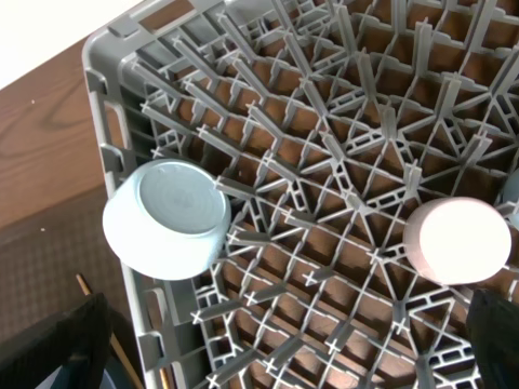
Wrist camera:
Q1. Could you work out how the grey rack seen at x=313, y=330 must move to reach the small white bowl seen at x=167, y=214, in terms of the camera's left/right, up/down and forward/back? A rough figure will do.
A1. Left by 13 cm; up by 12 cm; back by 6 cm.

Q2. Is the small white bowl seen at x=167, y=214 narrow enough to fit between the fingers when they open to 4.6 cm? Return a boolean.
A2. False

